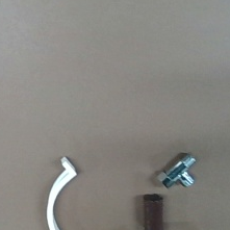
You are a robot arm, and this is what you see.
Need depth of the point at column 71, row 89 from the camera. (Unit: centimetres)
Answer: roughly 58.8cm
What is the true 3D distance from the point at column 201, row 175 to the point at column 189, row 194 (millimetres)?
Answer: roughly 34mm
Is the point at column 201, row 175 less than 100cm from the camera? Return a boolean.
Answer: true
